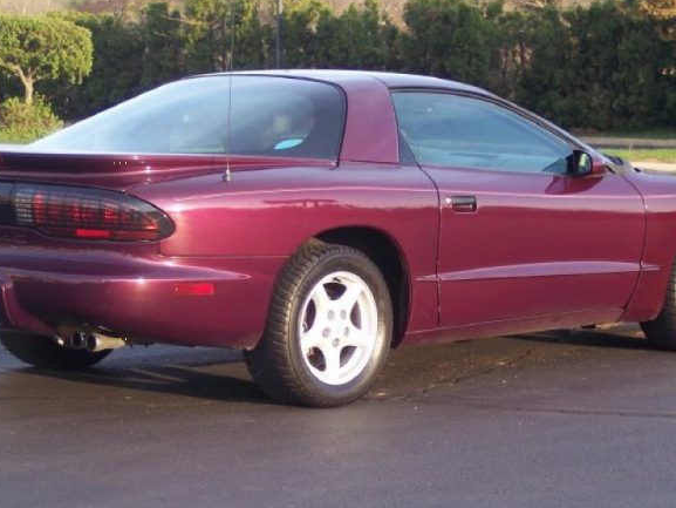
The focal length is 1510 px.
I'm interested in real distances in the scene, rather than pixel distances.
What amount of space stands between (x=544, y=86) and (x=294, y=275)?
29658 mm

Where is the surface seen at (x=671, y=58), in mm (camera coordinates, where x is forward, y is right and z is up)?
(32653, 7204, 4221)

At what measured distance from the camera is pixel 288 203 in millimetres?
6232

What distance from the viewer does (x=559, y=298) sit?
290 inches

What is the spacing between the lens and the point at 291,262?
630 centimetres

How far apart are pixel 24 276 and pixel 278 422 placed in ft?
3.88

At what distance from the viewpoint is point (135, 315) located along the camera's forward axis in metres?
5.90

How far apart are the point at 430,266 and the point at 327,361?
26.8 inches

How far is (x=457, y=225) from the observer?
6867mm

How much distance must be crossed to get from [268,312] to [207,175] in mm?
616

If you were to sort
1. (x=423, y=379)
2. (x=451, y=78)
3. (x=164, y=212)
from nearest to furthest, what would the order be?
1. (x=164, y=212)
2. (x=423, y=379)
3. (x=451, y=78)

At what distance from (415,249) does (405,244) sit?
2.5 inches

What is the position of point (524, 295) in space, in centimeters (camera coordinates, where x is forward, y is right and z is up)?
(717, 88, -19)

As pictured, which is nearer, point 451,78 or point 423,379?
point 423,379

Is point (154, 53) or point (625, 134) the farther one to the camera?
point (154, 53)

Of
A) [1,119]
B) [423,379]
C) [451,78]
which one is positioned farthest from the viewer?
[451,78]

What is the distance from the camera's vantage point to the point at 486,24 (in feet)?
118

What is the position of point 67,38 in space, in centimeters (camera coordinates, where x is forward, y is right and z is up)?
(3126, -557, 444)

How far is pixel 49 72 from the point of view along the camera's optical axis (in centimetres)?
3169

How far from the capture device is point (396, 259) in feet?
22.2

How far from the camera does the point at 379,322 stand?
21.7 ft

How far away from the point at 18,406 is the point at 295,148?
1631mm

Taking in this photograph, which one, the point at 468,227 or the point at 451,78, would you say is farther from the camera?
the point at 451,78
